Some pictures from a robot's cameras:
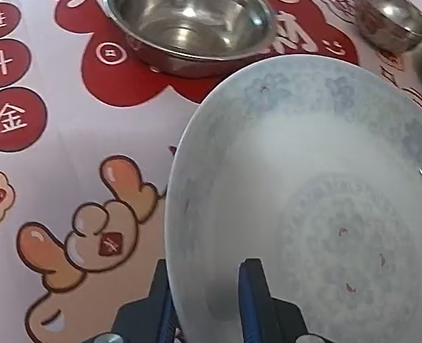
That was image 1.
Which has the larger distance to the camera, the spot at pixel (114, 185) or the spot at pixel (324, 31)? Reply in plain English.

In this photo, of the spot at pixel (114, 185) and the spot at pixel (324, 31), the more distant one is the spot at pixel (324, 31).

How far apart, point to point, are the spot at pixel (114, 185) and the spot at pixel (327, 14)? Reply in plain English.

In the real scene, the spot at pixel (114, 185) and the spot at pixel (327, 14) are separated by 0.372 m, point to point.

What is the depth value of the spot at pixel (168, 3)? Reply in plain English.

The spot at pixel (168, 3) lies at roughly 0.347 m from the camera.

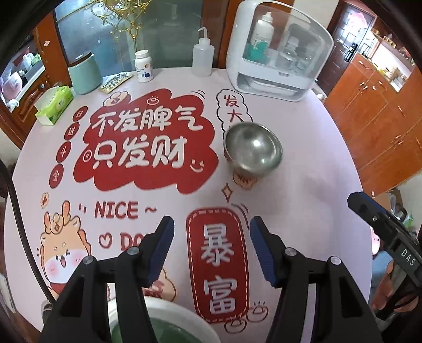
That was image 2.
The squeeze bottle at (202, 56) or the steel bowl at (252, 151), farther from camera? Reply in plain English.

Comparing how far the squeeze bottle at (202, 56) and the steel bowl at (252, 151) are from the camera, the farther is the squeeze bottle.

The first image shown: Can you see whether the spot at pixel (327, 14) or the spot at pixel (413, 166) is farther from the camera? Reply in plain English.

From the camera's viewpoint, the farther of the spot at pixel (327, 14) and the spot at pixel (413, 166) is the spot at pixel (327, 14).

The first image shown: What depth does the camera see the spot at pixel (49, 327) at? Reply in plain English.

Judging by eye, the spot at pixel (49, 327) is 0.194 m from the camera.

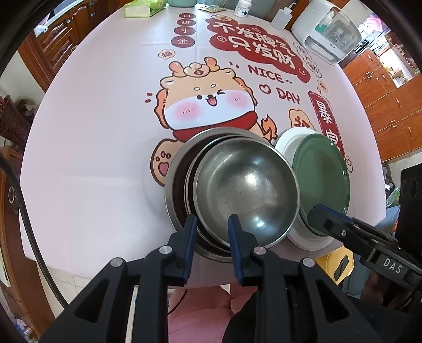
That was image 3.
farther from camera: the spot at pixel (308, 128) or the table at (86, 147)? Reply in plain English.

Of the spot at pixel (308, 128) and the table at (86, 147), the one with the larger depth is the spot at pixel (308, 128).

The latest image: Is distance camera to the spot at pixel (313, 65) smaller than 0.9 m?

Yes.

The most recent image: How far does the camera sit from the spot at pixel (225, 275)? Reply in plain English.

From the lens, the spot at pixel (225, 275) is about 0.198 m away.

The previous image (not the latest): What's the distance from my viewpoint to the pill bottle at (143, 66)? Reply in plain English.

The camera sees the pill bottle at (143, 66) at a depth of 0.352 m.

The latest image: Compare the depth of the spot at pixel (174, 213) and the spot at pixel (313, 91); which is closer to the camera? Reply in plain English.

Comparing how far the spot at pixel (174, 213) and the spot at pixel (313, 91) are from the camera, the nearer is the spot at pixel (174, 213).

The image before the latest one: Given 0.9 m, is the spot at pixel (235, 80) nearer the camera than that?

Yes.

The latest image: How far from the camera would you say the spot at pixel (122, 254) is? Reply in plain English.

The camera sees the spot at pixel (122, 254) at a depth of 0.173 m.

